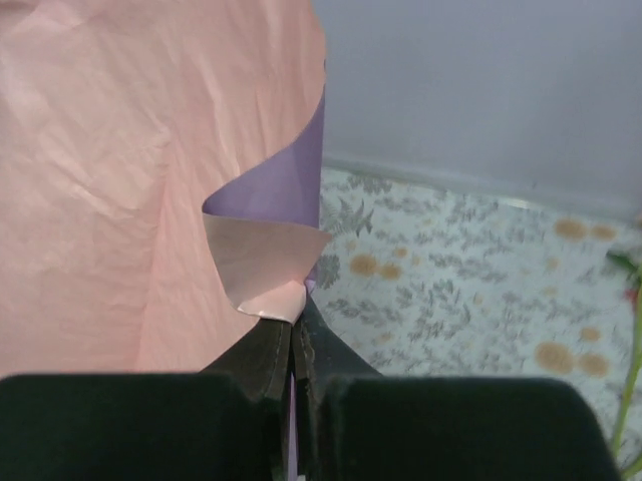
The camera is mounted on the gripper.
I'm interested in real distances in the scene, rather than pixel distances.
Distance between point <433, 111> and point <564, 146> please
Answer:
7.1 inches or so.
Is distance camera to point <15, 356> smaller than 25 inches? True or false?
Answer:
true
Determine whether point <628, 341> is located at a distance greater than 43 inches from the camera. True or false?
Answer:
false
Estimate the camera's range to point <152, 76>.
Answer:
About 11.8 inches.
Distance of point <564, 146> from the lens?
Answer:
I'd estimate 23.7 inches.
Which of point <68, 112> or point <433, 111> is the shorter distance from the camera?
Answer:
Point <68, 112> is the nearer one.
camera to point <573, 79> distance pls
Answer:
The depth is 21.0 inches.
